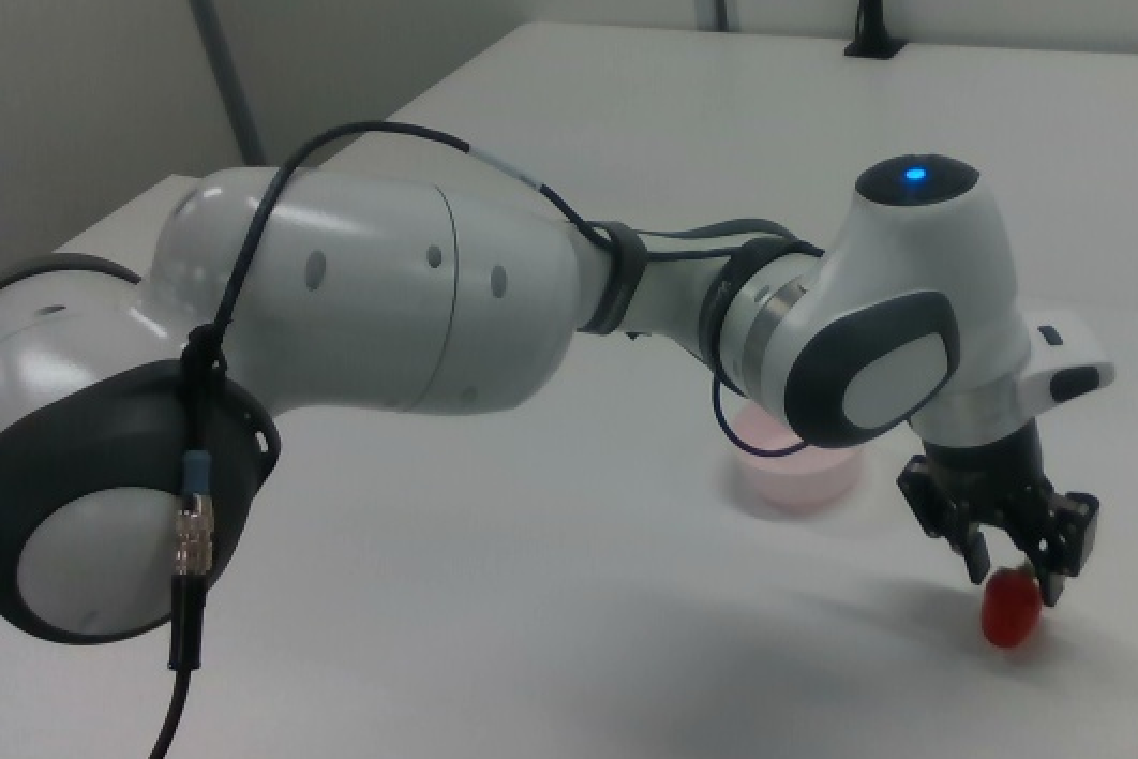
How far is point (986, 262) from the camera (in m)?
0.735
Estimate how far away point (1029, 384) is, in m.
0.787
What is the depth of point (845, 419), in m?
0.715
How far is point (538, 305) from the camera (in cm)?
59.3
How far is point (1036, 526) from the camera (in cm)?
88.6
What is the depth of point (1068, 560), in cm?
86.3
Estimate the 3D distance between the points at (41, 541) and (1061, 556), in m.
0.627
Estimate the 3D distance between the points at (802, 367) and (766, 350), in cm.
2.8
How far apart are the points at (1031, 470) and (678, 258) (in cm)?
27.0
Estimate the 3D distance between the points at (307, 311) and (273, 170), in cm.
6.9
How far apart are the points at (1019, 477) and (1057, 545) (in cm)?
8.9
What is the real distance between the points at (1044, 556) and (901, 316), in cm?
26.3
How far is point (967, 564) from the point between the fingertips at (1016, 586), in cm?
3.9
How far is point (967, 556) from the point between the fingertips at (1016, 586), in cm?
4.4
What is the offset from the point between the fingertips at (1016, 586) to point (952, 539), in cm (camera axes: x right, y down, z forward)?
-4.9, -3.6, -1.2
